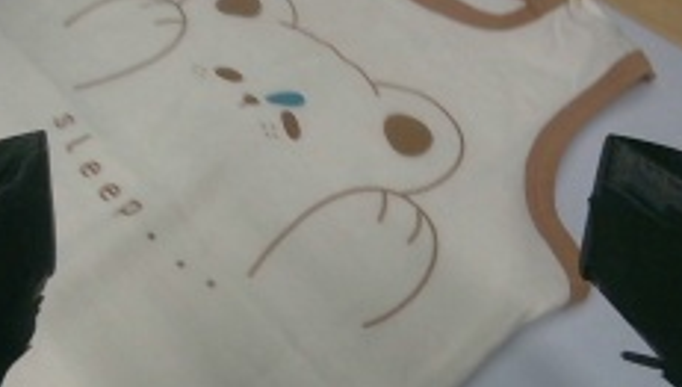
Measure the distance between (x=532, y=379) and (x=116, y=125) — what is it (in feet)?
0.59

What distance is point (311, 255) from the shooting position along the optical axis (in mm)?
233

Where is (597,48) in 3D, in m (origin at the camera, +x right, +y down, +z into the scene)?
(0.122, -0.070, 0.322)

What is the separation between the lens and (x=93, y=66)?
0.27 meters

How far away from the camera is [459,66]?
11.99 inches

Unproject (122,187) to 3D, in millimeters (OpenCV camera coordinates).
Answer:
(-84, -2, 237)

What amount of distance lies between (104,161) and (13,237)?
178 mm

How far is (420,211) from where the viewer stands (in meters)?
0.25

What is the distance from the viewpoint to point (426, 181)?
0.854 feet

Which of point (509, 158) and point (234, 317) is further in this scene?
point (509, 158)

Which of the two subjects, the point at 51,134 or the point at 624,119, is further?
the point at 624,119

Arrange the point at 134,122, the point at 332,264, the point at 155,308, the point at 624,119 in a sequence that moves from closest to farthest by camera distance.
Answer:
the point at 155,308, the point at 332,264, the point at 134,122, the point at 624,119

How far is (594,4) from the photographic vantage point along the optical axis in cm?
33.8

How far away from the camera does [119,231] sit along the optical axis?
0.740 ft

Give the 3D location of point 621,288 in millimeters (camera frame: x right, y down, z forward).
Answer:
(37, 12, 92)

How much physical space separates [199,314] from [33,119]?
11.3 cm

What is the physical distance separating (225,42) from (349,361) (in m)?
0.16

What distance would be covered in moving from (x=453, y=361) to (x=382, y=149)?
8.9cm

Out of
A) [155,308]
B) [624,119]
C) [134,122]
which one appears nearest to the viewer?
[155,308]

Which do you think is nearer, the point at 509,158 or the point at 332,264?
the point at 332,264

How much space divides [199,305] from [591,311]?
0.14 meters

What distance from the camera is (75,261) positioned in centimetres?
21.6

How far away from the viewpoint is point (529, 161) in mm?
275
